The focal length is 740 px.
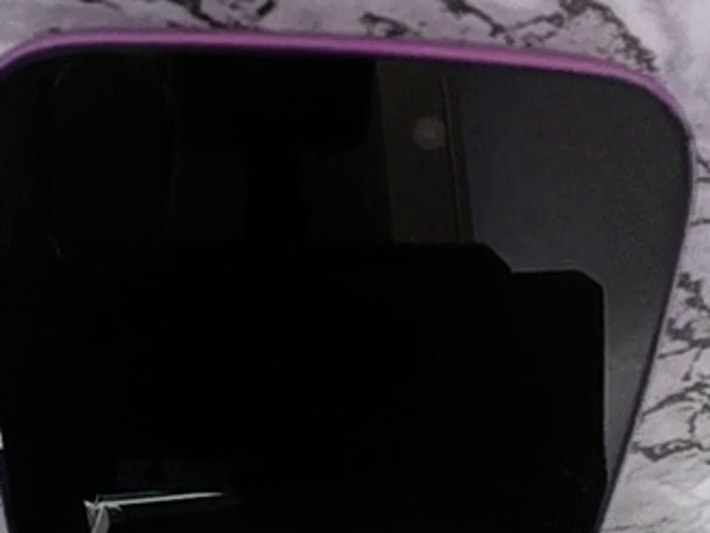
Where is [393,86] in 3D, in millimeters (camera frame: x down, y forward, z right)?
(-18, 71, 4)

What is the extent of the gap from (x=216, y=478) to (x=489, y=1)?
0.06 meters

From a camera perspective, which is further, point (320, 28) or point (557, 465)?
point (557, 465)

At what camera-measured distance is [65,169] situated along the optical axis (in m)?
0.07

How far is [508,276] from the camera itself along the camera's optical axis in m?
0.08

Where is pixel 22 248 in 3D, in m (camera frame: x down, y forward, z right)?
(-0.002, 0.072, -0.035)

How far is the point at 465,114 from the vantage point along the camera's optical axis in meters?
0.07

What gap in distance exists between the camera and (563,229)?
0.08 m

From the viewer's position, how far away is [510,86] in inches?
2.87

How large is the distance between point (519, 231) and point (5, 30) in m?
0.06

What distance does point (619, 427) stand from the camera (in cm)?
9.0

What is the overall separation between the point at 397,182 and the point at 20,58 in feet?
0.13

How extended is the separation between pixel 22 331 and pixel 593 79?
0.07 meters

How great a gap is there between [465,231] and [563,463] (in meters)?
0.04

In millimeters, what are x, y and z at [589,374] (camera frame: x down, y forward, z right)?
(13, 86, 29)

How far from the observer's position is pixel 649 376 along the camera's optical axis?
88mm

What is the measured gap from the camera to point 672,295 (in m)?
0.08

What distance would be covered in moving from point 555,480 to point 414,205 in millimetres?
42

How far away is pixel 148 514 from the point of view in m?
0.08
